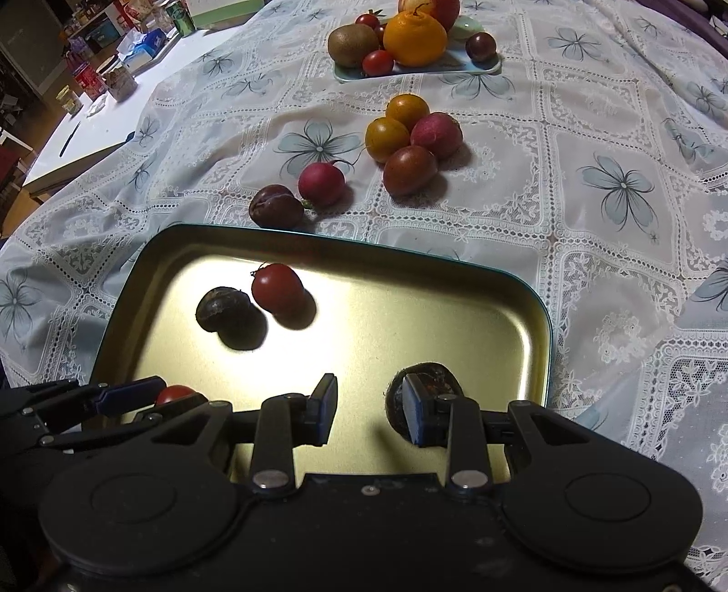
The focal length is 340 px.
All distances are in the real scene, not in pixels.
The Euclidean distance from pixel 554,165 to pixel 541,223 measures 63 mm.
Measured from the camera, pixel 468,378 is 204 mm away.
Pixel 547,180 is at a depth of 232 mm.
